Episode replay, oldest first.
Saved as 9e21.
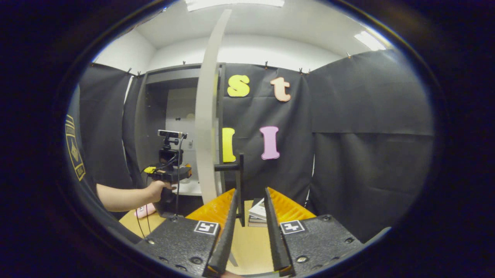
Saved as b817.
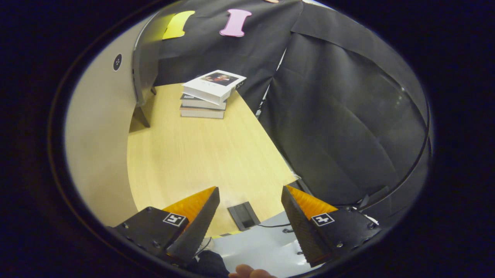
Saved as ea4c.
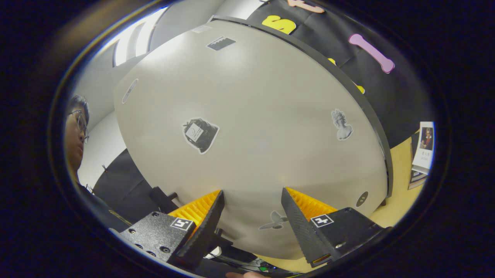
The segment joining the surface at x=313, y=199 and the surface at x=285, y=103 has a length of 13.3 cm.
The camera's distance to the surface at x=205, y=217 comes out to 8.4 cm.
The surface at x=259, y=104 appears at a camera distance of 15.3 cm.
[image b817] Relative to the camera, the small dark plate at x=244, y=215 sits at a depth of 22.2 cm.
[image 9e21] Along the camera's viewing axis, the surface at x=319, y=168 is 104.4 cm out.
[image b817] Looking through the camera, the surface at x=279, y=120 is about 110.8 cm away.
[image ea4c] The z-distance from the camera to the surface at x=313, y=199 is 10.5 cm.
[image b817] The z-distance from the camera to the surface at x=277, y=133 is 119.6 cm.
